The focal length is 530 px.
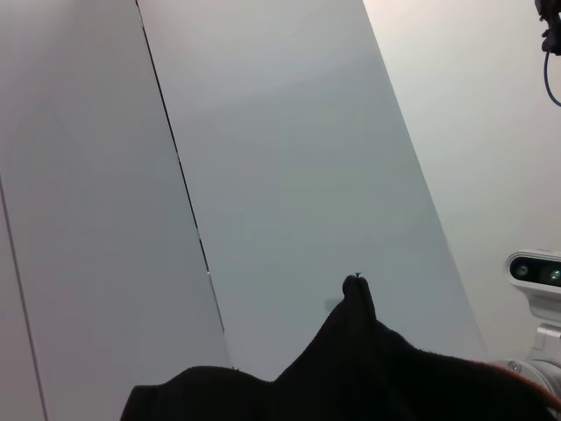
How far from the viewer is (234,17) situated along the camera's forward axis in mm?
1015

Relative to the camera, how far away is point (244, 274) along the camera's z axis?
0.944 metres

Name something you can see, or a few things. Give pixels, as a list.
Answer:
- black fabric peak (355, 350)

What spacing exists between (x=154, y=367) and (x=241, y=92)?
0.516 meters

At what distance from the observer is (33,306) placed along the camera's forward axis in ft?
1.916

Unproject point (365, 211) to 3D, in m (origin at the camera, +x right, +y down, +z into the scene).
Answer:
(0.153, -0.002, 0.895)

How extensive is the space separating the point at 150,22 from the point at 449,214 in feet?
4.009

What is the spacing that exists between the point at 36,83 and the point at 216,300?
17.99 inches

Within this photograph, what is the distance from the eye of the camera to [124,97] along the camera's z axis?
0.916 m

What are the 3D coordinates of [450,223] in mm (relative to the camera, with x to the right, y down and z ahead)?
(610, 35, 1856)

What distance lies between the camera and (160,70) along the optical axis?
104.6cm

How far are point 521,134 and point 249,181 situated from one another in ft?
3.749

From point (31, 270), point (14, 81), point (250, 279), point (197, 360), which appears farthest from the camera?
point (250, 279)

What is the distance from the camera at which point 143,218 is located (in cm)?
83.9

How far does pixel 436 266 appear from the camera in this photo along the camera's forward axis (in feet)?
2.800

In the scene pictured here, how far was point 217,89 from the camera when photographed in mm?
1009

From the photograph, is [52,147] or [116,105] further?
[116,105]

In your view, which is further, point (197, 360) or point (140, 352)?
point (197, 360)
